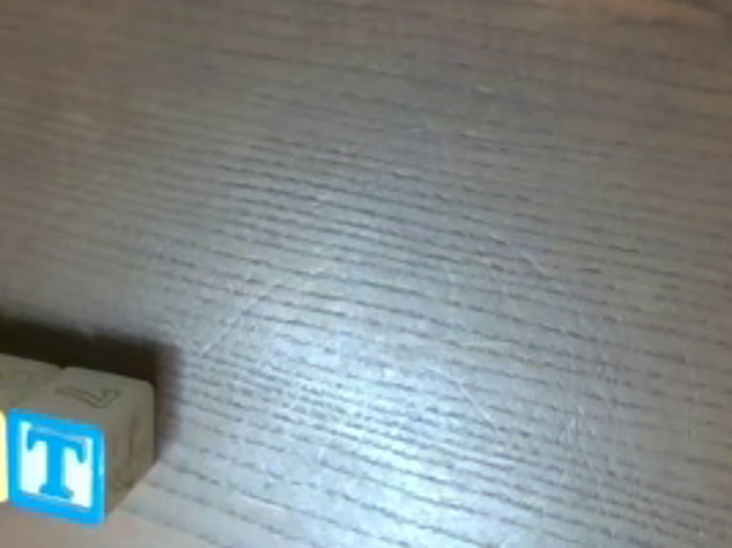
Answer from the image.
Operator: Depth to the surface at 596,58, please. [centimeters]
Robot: 20.8 centimeters
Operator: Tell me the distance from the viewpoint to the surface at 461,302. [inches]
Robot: 9.3 inches
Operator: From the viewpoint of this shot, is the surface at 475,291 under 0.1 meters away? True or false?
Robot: false
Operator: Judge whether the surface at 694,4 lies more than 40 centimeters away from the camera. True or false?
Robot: false
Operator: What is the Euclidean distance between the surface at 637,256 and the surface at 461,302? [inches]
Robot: 1.8 inches
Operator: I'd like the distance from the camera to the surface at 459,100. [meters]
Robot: 0.220 meters
